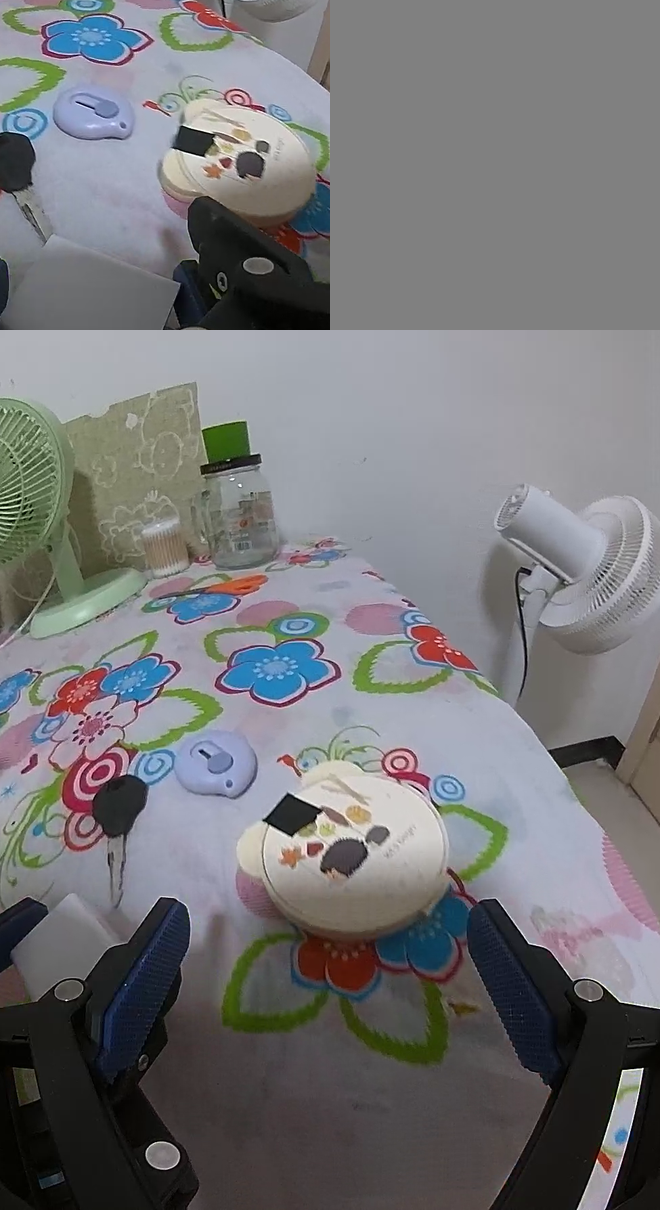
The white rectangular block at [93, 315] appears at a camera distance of 10 cm.
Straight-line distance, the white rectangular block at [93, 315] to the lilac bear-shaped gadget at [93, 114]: 12 cm.
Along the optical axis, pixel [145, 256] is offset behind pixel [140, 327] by 5 cm.
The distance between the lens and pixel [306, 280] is 7 cm.
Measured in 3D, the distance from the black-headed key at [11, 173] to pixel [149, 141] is 7 cm.
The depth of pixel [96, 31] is 27 cm.
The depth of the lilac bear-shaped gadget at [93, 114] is 19 cm.
